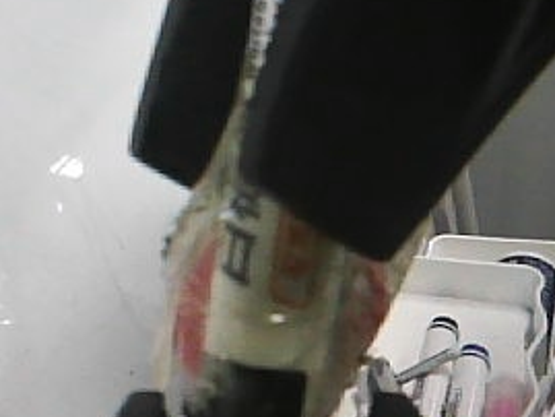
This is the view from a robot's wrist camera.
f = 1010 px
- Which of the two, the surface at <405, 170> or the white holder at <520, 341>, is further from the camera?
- The white holder at <520, 341>
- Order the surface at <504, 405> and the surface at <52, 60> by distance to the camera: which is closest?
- The surface at <52, 60>
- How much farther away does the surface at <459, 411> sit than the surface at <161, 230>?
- About 7.1 in
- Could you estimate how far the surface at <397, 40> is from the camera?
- About 4.2 in
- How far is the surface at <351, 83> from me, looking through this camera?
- About 4.3 in
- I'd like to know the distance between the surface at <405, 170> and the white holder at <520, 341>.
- About 15.6 in
